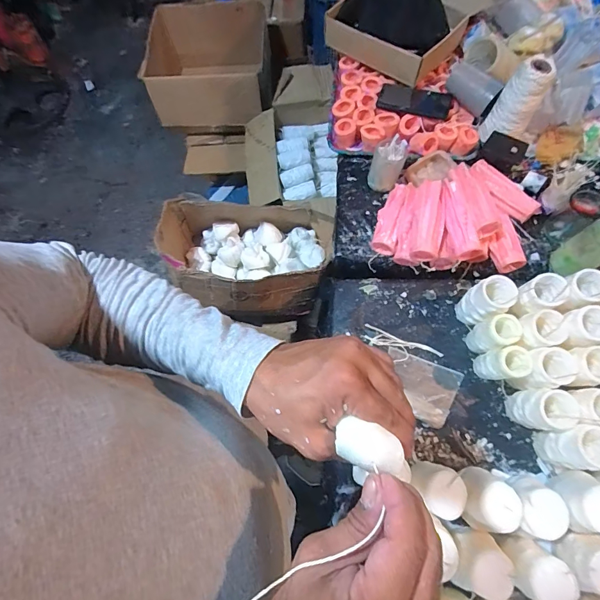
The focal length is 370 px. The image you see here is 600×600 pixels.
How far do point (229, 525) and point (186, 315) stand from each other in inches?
6.44

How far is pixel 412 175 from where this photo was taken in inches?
32.13

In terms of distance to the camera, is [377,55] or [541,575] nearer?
[541,575]

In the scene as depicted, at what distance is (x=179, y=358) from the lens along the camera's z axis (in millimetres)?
306

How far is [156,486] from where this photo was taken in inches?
8.62

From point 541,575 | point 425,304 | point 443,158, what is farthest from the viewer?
point 443,158

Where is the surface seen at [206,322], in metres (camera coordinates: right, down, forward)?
(-0.078, 0.019, 0.309)

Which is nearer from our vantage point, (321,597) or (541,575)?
(321,597)

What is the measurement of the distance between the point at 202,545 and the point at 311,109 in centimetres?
134.5

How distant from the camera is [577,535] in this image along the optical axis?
21.44 inches

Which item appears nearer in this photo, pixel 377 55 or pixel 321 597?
pixel 321 597

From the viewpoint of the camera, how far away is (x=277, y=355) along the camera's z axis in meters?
0.28

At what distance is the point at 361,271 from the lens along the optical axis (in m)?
0.79

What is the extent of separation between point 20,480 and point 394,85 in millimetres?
968

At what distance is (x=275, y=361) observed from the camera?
0.889 feet

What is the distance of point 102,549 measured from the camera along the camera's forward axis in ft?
0.59

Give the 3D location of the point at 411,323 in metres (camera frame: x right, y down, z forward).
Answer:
(0.217, 0.045, 0.716)

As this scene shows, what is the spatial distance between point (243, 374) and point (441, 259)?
0.57 metres

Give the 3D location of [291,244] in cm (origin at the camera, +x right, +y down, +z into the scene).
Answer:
(-2.2, -14.1, 93.8)

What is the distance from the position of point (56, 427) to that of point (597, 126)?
1.12 metres

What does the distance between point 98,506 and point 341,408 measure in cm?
14.4

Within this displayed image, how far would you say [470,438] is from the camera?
647 mm

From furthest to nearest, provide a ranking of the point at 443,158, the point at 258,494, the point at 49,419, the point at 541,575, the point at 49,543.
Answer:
the point at 443,158, the point at 541,575, the point at 258,494, the point at 49,419, the point at 49,543
